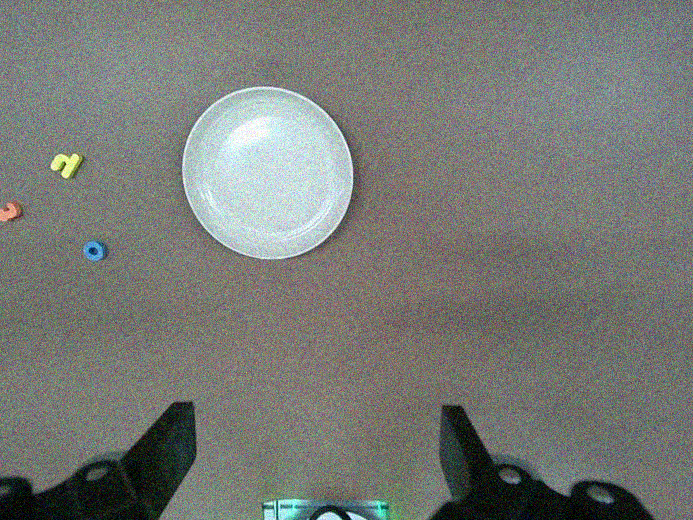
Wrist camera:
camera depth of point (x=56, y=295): 55.3 cm
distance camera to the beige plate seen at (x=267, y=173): 50.8 cm
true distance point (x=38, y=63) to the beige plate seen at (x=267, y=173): 28.7 cm
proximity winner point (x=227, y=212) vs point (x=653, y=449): point (x=227, y=212)
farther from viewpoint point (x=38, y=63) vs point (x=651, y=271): point (x=651, y=271)
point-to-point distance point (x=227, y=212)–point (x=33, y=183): 24.4 cm
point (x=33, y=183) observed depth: 51.3 cm
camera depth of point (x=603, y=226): 53.6 cm
